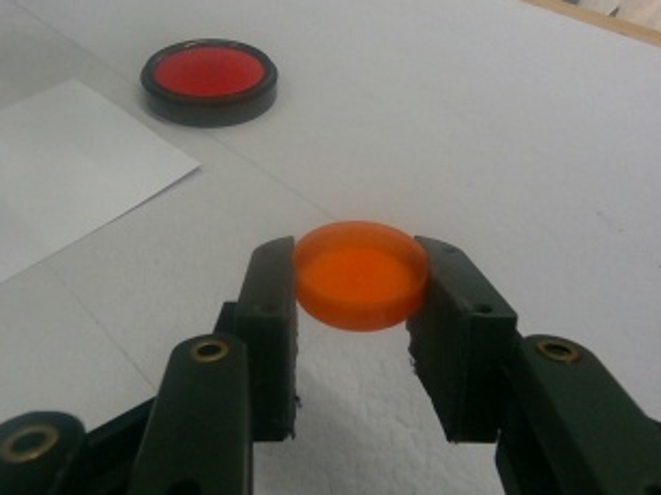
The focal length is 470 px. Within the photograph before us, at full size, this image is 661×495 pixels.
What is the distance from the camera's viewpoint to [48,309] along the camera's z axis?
0.148 meters

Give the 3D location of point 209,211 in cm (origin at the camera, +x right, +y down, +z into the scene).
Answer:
(-4.8, -1.5, 18.4)

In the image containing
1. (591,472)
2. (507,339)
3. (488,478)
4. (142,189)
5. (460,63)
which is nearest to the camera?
(591,472)

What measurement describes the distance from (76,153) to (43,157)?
0.044 feet

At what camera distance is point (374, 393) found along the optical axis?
0.139 m

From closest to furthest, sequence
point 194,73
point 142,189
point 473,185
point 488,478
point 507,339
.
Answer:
point 507,339 → point 488,478 → point 142,189 → point 473,185 → point 194,73

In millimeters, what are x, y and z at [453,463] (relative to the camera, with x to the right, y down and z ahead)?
(33, 59, 127)

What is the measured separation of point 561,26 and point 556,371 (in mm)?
359

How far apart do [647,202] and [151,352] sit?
21.5 centimetres

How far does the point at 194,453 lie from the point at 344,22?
0.326m

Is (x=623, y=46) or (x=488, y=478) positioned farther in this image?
(x=623, y=46)

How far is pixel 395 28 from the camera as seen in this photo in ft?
1.050

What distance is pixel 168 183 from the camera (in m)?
0.194

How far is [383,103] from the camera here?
0.823 feet

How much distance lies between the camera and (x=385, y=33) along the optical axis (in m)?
0.313

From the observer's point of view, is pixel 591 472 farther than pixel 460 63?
No

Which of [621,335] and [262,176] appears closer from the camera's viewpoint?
[621,335]

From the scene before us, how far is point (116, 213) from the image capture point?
0.179 meters

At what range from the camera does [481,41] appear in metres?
0.316

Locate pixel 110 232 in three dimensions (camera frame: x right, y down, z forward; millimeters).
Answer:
(-83, -6, 172)

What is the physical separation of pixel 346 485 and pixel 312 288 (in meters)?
0.070

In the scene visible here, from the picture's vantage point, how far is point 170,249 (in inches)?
6.67

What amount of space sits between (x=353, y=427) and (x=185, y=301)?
2.68 inches
